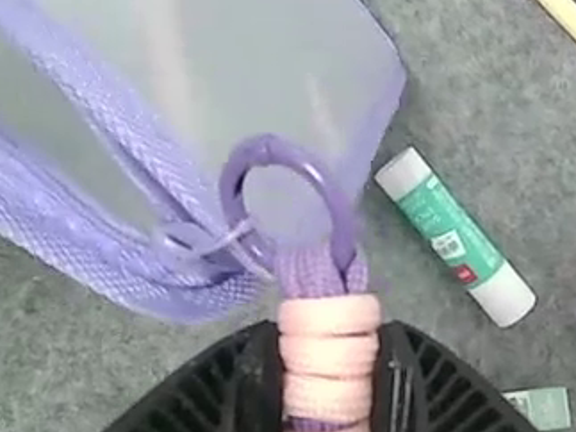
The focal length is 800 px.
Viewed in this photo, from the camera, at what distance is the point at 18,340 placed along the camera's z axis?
28.8 cm

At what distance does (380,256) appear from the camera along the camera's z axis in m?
0.319

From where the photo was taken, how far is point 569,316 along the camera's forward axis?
33.2 centimetres

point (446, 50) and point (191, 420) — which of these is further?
point (446, 50)

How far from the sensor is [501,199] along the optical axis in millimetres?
334

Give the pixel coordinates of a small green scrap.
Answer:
(543, 411)

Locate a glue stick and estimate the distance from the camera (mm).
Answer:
(452, 234), 309 mm

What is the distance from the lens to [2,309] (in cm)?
28.9

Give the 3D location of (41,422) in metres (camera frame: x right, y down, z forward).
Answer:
(-0.083, 0.070, 0.286)

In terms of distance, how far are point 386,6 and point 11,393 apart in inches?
8.07

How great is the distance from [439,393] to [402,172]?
205 mm

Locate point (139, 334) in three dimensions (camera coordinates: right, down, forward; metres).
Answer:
(-0.052, 0.042, 0.296)

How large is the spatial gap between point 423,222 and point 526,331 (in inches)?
2.65

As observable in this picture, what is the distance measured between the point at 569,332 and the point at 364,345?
0.768ft

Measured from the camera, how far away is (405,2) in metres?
0.337

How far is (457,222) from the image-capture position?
1.015 feet

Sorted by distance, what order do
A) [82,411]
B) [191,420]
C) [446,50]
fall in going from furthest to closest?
[446,50]
[82,411]
[191,420]

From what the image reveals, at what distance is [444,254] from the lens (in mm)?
313

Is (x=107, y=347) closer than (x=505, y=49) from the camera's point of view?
Yes

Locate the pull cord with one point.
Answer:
(329,341)
